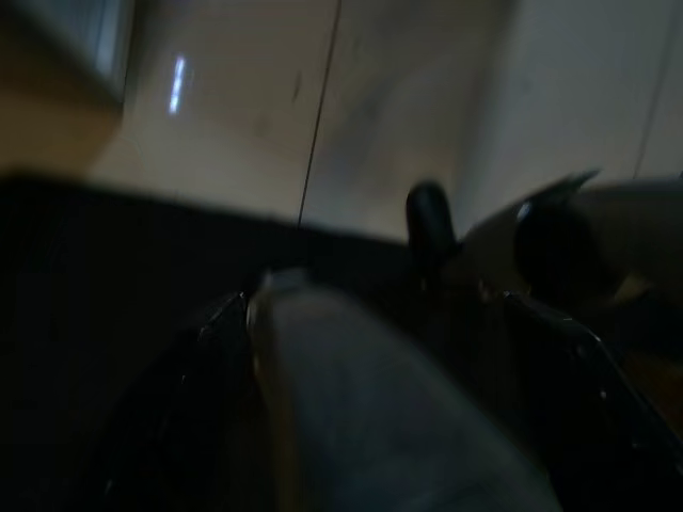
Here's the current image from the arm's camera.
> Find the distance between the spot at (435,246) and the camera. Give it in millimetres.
612
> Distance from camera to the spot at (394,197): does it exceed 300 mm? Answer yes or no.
yes
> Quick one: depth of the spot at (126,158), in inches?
21.4
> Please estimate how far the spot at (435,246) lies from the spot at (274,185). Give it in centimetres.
24.4
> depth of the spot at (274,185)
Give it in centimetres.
59.6
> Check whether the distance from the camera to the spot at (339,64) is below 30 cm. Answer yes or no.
no
